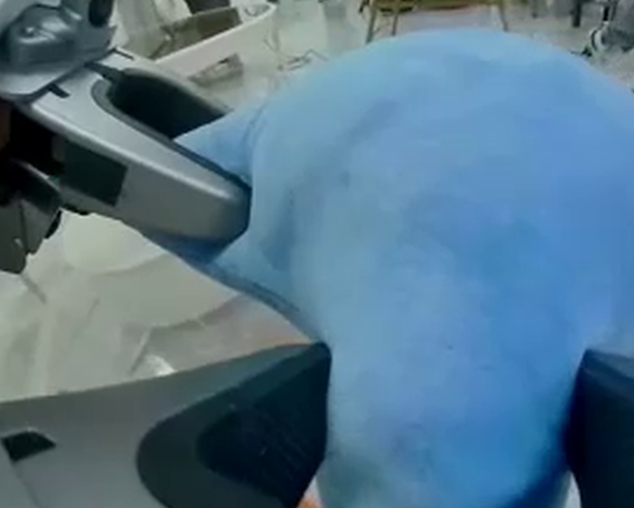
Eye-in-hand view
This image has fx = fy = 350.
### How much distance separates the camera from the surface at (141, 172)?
12.8 cm

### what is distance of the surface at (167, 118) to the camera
20.0 cm

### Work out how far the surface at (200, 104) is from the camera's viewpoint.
20.0 cm

